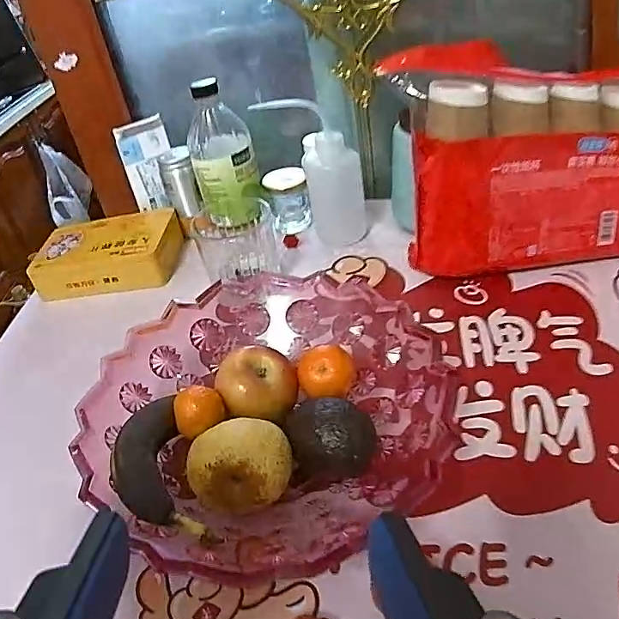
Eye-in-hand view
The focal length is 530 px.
If the robot picked up the dark banana, it would carry it to the avocado by moving it to the right in the frame.
The dark banana, compared to the apple, appears on the left side in the image.
To get the dark banana near (140, 456) to the position of the pear near (239, 464), move it in camera terms 68 mm to the right, 2 mm down and 19 mm back.
